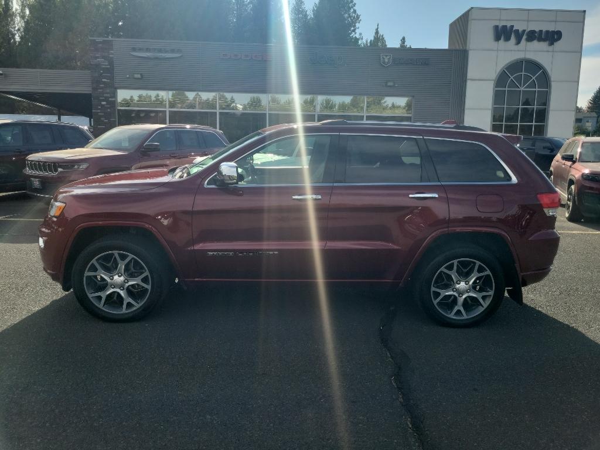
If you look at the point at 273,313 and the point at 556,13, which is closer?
the point at 273,313

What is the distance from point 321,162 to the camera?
4762mm

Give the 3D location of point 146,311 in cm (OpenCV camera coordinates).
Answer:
(-134, 75, 468)

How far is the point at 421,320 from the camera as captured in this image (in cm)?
492

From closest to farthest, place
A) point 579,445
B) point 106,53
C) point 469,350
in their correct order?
point 579,445 → point 469,350 → point 106,53

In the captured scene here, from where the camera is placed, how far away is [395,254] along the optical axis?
463cm

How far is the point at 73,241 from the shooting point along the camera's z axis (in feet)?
15.2

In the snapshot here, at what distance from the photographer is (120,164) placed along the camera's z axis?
9727 millimetres

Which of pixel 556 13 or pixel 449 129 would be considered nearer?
pixel 449 129

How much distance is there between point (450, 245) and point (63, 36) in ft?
165

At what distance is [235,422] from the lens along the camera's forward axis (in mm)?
3133

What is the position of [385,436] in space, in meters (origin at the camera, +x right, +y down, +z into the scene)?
(0.48, 1.19, 3.02)

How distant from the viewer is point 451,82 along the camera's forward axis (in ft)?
83.8

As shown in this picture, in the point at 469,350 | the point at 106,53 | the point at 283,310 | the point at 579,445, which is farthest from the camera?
the point at 106,53

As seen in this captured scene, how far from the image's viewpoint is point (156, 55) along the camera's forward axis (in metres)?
23.5

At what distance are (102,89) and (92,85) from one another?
0.44 m

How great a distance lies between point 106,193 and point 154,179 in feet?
1.46

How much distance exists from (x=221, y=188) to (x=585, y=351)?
3.24m

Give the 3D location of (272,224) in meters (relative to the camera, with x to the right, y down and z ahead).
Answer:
(-0.23, -0.01, 4.59)

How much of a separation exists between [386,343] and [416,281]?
2.18 feet

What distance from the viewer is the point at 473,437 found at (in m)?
3.01

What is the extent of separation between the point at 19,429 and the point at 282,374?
64.4 inches

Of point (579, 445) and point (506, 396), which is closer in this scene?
point (579, 445)
